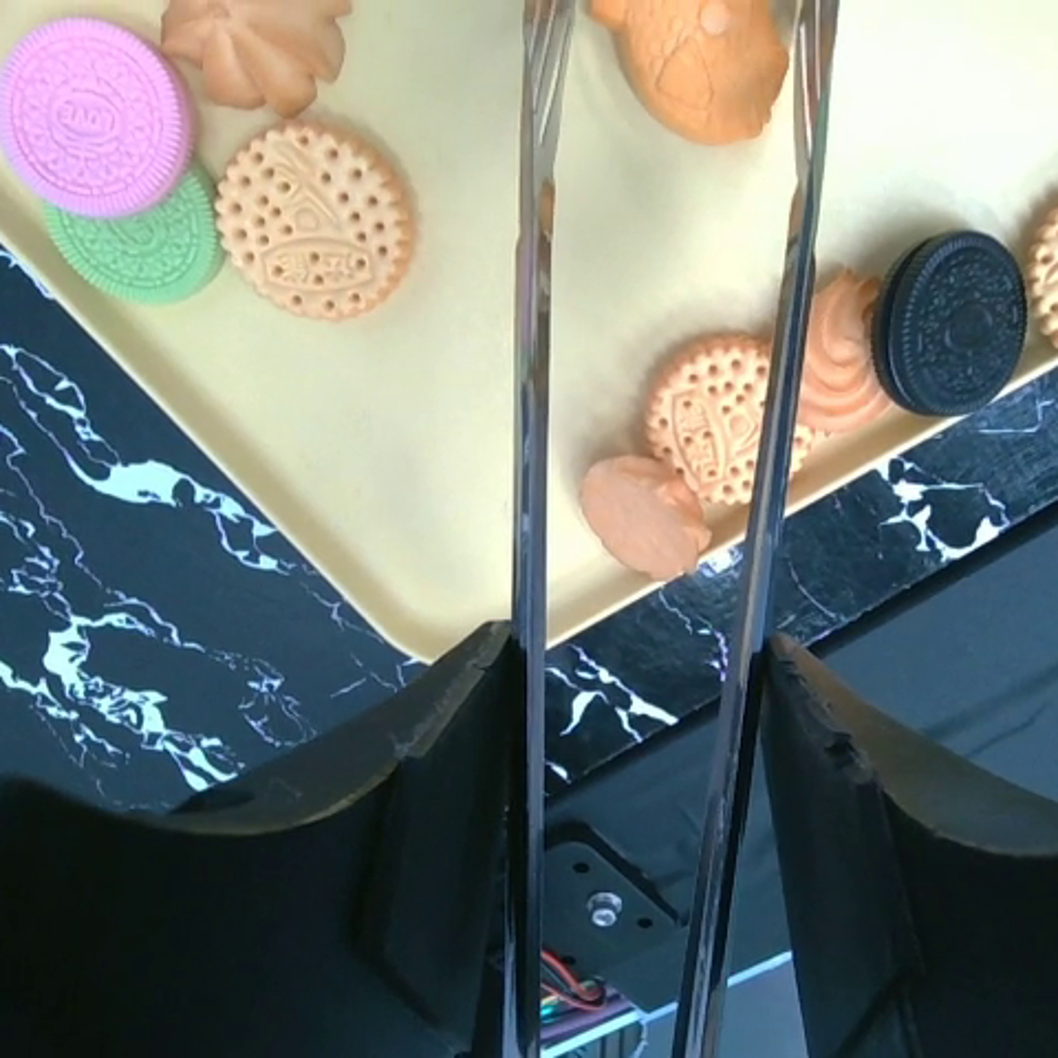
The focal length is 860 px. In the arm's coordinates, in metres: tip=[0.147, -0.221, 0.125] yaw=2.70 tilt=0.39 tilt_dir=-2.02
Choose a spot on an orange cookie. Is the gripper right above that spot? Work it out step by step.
Orange cookie: pixel (311, 203)
Going straight down, the gripper lands at: (643, 437)
Gap right in the picture ≈ -0.084 m
Gap up in the picture ≈ 0.061 m
Picture right, in the arm's axes = (cos(yaw), sin(yaw)) = (cos(2.70), sin(2.70)) = (-0.904, 0.427)
Picture up, in the arm's axes = (-sin(yaw), cos(yaw)) = (-0.427, -0.904)
Move = gap right * picture right + gap up * picture up = -0.084 * (-0.904, 0.427) + 0.061 * (-0.427, -0.904) = (0.050, -0.091) m
Target = tip + move = (0.147, -0.221) + (0.050, -0.091) = (0.197, -0.312) m
Length of the move = sqrt(0.050^2 + (-0.091)^2) = 0.104 m
Lined up (within 0.02 m)? 0.104 >= 0.02, so no
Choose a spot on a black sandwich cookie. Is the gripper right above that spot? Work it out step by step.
Black sandwich cookie: pixel (948, 320)
Going straight down, the gripper lands at: (643, 437)
Gap right in the picture ≈ 0.074 m
Gap up in the picture ≈ 0.038 m
Picture right, in the arm's axes = (cos(yaw), sin(yaw)) = (cos(2.70), sin(2.70)) = (-0.904, 0.427)
Picture up, in the arm's axes = (-sin(yaw), cos(yaw)) = (-0.427, -0.904)
Move = gap right * picture right + gap up * picture up = 0.074 * (-0.904, 0.427) + 0.038 * (-0.427, -0.904) = (-0.083, -0.003) m
Target = tip + move = (0.147, -0.221) + (-0.083, -0.003) = (0.064, -0.224) m
Length of the move = sqrt((-0.083)^2 + (-0.003)^2) = 0.083 m
Lined up (within 0.02 m)? 0.083 >= 0.02, so no
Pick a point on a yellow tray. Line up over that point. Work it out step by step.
Yellow tray: pixel (366, 428)
Going straight down, the gripper lands at: (643, 437)
Gap right in the picture ≈ -0.081 m
Gap up in the picture ≈ -0.003 m
Picture right, in the arm's axes = (cos(yaw), sin(yaw)) = (cos(2.70), sin(2.70)) = (-0.904, 0.427)
Picture up, in the arm's axes = (-sin(yaw), cos(yaw)) = (-0.427, -0.904)
Move = gap right * picture right + gap up * picture up = -0.081 * (-0.904, 0.427) + (-0.003) * (-0.427, -0.904) = (0.075, -0.032) m
Target = tip + move = (0.147, -0.221) + (0.075, -0.032) = (0.222, -0.253) m
Length of the move = sqrt(0.075^2 + (-0.032)^2) = 0.082 m
Lined up to begin with (within 0.02 m)? 0.082 >= 0.02, so no
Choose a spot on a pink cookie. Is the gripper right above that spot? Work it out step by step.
Pink cookie: pixel (91, 104)
Going straight down, the gripper lands at: (643, 437)
Gap right in the picture ≈ -0.132 m
Gap up in the picture ≈ 0.083 m
Picture right, in the arm's axes = (cos(yaw), sin(yaw)) = (cos(2.70), sin(2.70)) = (-0.904, 0.427)
Picture up, in the arm's axes = (-sin(yaw), cos(yaw)) = (-0.427, -0.904)
Move = gap right * picture right + gap up * picture up = -0.132 * (-0.904, 0.427) + 0.083 * (-0.427, -0.904) = (0.084, -0.131) m
Target = tip + move = (0.147, -0.221) + (0.084, -0.131) = (0.231, -0.352) m
Length of the move = sqrt(0.084^2 + (-0.131)^2) = 0.156 m
Lined up (within 0.02 m)? 0.156 >= 0.02, so no
